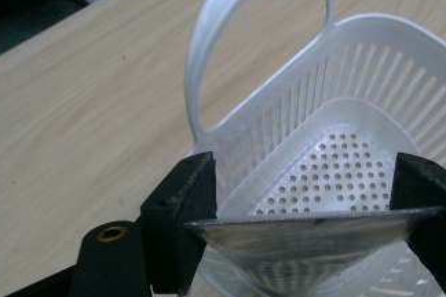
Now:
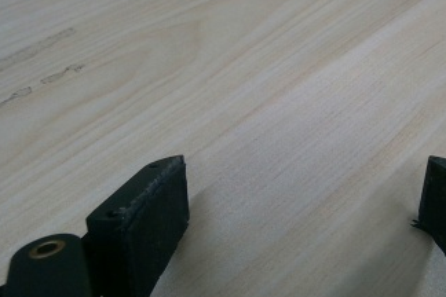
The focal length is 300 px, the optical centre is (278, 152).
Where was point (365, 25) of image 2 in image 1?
out of view
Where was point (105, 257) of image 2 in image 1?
on the gripper
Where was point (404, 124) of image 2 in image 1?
out of view
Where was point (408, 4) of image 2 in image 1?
out of view
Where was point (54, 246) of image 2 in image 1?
on the gripper
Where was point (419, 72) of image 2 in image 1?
out of view
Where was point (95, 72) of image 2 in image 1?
out of view
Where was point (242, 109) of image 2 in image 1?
out of view
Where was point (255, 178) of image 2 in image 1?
out of view
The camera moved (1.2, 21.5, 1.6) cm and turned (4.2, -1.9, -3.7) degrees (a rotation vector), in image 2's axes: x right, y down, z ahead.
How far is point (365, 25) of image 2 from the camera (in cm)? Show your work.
Same point in image 1: out of view, so can't triangulate
Estimated depth: about 15.0 cm
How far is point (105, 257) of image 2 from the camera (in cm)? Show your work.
Same point in image 1: it moves with the camera, so can't triangulate
Estimated depth: about 6.2 cm
